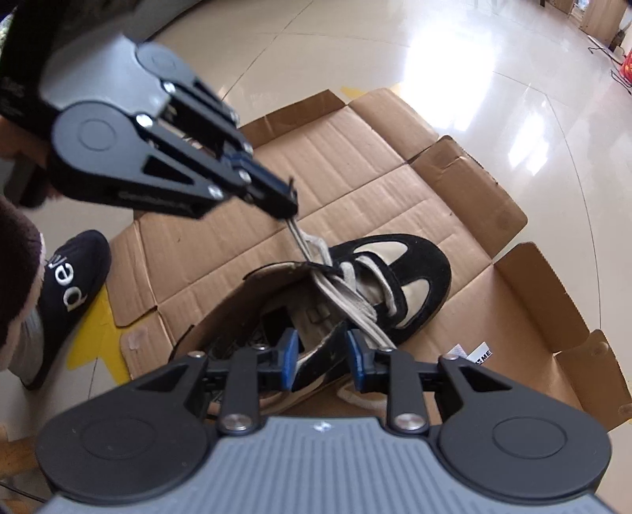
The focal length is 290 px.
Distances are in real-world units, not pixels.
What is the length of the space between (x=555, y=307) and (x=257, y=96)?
479 millimetres

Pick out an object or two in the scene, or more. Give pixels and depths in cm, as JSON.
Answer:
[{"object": "glossy floor", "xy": [435, 59], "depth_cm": 44.0}]

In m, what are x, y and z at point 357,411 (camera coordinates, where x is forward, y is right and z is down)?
(0.234, 0.028, 0.128)

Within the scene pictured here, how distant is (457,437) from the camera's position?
0.151 ft

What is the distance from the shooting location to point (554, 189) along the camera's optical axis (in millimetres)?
324

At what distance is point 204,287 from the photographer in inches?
10.98

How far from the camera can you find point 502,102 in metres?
0.394

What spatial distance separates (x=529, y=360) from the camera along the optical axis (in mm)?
239

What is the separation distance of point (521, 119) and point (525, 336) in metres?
0.374

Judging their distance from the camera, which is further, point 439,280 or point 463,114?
point 463,114

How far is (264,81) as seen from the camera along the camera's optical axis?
0.412 meters

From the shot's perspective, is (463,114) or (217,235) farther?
(463,114)

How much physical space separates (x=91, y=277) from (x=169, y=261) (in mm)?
109

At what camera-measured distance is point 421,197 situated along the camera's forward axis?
311 millimetres

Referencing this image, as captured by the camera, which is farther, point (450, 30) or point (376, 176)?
point (450, 30)

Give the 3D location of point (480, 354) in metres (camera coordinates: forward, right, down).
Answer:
(0.246, 0.148, 0.086)

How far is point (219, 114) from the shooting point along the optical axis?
0.156 m

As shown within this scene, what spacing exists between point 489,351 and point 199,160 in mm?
284
